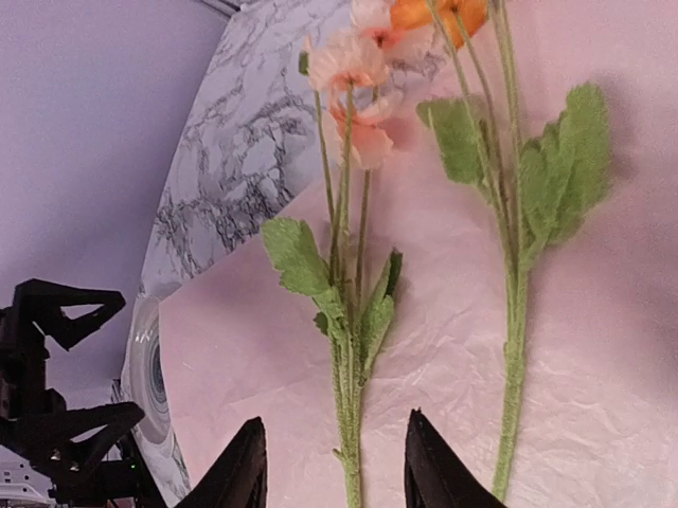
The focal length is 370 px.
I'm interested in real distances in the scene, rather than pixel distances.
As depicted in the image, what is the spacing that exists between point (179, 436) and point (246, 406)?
112 millimetres

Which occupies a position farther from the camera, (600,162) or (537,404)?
(537,404)

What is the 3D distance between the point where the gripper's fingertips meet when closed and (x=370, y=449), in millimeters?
115

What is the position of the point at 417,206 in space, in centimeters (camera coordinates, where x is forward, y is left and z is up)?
(19.9, -4.9, 2.5)

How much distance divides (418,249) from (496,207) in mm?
49

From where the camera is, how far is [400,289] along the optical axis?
0.20 m

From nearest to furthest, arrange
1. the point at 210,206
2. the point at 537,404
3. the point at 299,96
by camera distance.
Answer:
the point at 537,404 < the point at 299,96 < the point at 210,206

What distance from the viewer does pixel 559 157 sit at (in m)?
0.13

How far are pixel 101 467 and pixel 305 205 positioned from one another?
0.49 meters

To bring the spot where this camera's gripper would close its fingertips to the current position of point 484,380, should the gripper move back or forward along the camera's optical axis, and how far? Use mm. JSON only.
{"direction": "forward", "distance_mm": 61}

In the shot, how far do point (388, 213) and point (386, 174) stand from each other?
2.6cm

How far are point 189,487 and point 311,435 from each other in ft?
0.78

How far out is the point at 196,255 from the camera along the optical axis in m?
0.40

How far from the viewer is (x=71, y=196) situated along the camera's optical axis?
474 millimetres

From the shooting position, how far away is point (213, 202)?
1.270ft

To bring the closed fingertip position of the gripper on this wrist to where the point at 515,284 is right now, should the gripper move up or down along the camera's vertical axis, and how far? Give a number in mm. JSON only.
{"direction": "up", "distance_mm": 37}

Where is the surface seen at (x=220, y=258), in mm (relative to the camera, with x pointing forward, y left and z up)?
(351, 108, -7)

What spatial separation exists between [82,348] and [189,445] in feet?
1.25

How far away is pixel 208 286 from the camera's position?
0.34 metres

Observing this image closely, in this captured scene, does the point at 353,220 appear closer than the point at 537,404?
No

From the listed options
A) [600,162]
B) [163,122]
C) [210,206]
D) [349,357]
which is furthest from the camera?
[163,122]

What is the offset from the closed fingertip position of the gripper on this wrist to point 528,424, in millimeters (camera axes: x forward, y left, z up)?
(41, -88, -26)

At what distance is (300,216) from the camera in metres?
0.27

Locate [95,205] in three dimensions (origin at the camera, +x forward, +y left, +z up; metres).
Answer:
(0.507, 0.381, 0.074)

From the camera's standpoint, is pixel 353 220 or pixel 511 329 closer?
pixel 511 329

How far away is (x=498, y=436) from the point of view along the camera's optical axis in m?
0.14

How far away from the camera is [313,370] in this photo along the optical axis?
0.23 m
